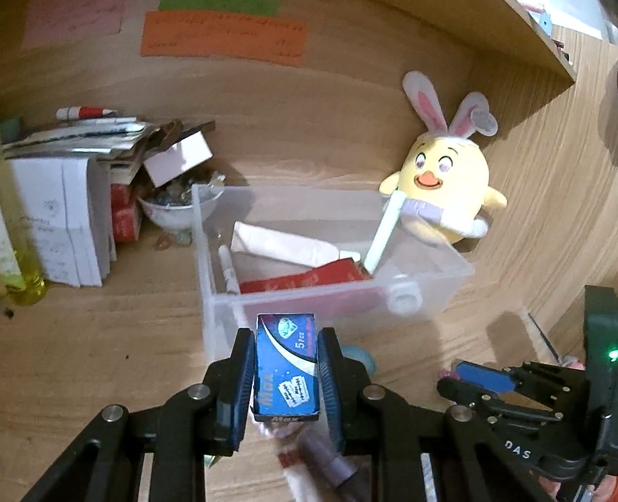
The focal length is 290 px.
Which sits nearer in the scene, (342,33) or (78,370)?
(78,370)

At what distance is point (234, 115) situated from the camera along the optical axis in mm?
343

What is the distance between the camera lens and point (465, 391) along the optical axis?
18.2 centimetres

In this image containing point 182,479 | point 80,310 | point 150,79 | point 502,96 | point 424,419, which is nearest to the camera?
point 182,479

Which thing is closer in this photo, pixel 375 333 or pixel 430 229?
pixel 375 333

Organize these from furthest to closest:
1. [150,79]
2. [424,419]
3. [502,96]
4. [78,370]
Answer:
1. [502,96]
2. [150,79]
3. [78,370]
4. [424,419]

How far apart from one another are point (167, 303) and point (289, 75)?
12.46 inches

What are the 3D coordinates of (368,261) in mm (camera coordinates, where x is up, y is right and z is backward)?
(-12, 68, -322)

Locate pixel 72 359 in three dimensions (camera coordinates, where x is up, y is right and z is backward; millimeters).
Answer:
(-86, -189, -163)

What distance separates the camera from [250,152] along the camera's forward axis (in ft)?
1.26

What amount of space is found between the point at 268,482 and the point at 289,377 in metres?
0.10

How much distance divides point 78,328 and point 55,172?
0.14 meters

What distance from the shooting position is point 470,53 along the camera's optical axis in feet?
1.25

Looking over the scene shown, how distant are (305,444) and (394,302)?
5.41 inches

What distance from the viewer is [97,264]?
216mm

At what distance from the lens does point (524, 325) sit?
1.072 ft

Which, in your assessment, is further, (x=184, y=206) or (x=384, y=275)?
(x=384, y=275)

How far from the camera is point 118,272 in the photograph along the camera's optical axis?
0.25 meters

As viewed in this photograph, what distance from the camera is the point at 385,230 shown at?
0.973 feet

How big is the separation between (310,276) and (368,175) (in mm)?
263

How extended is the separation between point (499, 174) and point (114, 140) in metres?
0.53

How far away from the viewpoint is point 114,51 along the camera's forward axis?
22.6 centimetres

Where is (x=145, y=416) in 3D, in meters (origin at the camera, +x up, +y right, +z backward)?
(-0.049, -0.048, -0.065)
